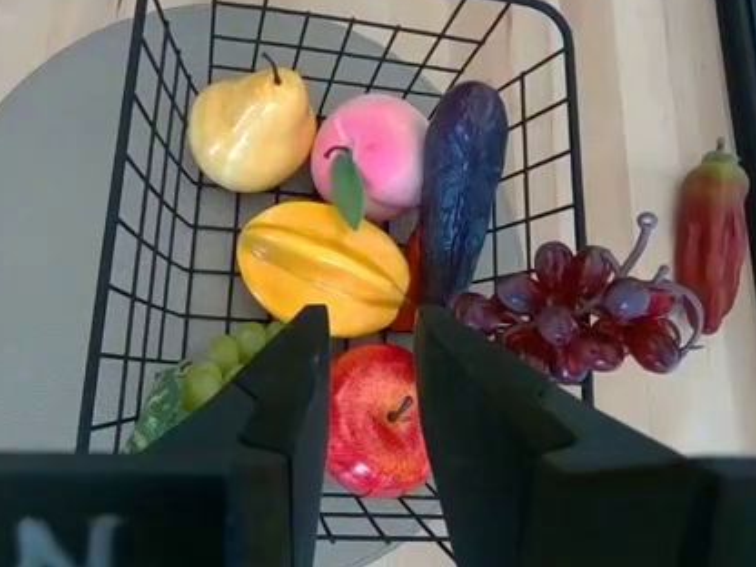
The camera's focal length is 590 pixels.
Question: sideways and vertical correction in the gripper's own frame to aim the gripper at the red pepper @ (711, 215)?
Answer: Right 28.1 centimeters, down 7.2 centimeters.

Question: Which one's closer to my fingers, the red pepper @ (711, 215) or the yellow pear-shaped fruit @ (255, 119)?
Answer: The yellow pear-shaped fruit.

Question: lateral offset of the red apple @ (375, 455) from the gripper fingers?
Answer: Right 2.4 centimeters.

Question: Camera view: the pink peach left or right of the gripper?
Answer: Right.

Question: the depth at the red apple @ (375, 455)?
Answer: Approximately 29.3 centimeters.

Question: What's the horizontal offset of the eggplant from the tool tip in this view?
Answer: Right 7.4 centimeters.

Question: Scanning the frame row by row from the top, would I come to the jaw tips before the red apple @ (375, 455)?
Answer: Yes.

